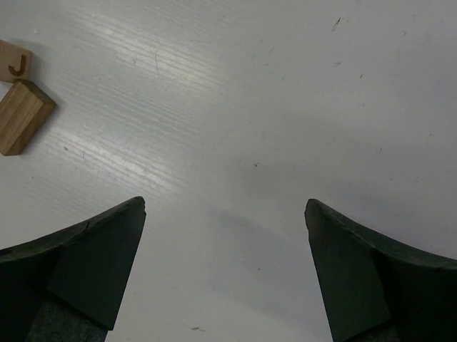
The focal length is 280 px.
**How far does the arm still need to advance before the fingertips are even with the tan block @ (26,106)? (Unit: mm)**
100 mm

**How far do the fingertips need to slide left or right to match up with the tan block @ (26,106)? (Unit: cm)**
Left: 16.4 cm

